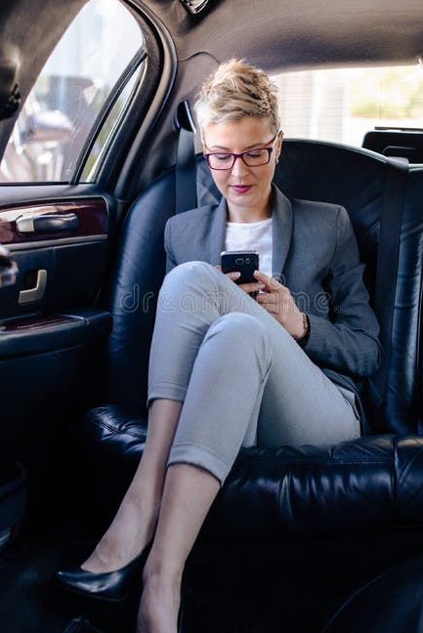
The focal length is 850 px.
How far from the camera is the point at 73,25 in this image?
2006 mm

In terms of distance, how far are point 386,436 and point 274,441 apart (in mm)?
269

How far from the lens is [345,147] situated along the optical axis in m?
2.54

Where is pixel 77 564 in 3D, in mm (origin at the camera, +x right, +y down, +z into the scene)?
(-330, 610, 2120)

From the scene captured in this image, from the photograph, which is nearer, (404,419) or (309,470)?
(309,470)

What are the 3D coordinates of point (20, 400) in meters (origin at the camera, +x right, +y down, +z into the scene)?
(-0.48, 0.21, 2.13)

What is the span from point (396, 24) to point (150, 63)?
820 mm

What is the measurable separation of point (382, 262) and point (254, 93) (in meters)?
0.60

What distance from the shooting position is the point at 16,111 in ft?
5.59

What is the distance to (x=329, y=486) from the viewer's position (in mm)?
1838

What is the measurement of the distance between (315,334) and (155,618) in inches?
32.5

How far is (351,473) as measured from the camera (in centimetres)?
185

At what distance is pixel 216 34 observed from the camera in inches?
105

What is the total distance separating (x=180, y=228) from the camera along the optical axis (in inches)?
95.7

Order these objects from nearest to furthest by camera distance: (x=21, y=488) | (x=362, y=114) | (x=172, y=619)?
(x=172, y=619) < (x=21, y=488) < (x=362, y=114)

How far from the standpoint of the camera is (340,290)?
233 cm

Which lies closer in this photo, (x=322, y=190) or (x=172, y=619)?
(x=172, y=619)

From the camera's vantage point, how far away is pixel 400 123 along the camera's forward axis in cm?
311

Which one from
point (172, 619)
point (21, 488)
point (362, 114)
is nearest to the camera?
point (172, 619)

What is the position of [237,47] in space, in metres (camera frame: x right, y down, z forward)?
(0.09, -0.89, 2.80)

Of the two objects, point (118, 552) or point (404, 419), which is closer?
point (118, 552)

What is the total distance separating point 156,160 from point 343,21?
763 mm

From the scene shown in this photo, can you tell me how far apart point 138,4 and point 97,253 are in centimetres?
71
